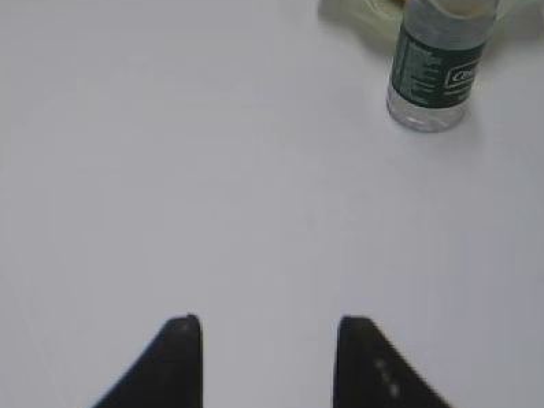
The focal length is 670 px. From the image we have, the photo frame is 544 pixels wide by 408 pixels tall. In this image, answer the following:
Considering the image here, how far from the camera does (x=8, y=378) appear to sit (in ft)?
1.203

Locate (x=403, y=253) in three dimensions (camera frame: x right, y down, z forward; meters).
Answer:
(0.083, 0.032, 0.431)

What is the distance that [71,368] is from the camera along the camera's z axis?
37.2cm

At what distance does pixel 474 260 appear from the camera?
43.0cm

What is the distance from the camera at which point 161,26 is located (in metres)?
0.580

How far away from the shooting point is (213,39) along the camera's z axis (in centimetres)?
57.1

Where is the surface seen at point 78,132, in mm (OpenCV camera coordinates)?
(-142, -53, 492)

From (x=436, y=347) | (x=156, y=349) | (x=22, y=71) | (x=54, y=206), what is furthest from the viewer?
(x=22, y=71)

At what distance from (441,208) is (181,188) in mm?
176

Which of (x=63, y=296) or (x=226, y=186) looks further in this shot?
(x=226, y=186)

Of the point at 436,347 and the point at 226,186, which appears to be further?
the point at 226,186

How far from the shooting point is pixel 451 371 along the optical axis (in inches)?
14.96

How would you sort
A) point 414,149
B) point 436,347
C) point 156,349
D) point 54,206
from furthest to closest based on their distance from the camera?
point 414,149, point 54,206, point 436,347, point 156,349

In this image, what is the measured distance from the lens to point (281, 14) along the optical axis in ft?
1.960

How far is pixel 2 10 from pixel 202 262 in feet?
1.080

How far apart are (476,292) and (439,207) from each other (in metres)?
0.067

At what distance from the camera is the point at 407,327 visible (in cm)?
39.6

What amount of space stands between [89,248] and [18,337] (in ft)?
0.228

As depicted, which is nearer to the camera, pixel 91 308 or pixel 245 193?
pixel 91 308

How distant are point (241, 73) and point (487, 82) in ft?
0.643

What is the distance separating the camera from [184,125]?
1.642 feet

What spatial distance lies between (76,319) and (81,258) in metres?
0.044

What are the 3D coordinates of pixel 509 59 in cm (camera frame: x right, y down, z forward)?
(19.6, -12.0, 56.4)
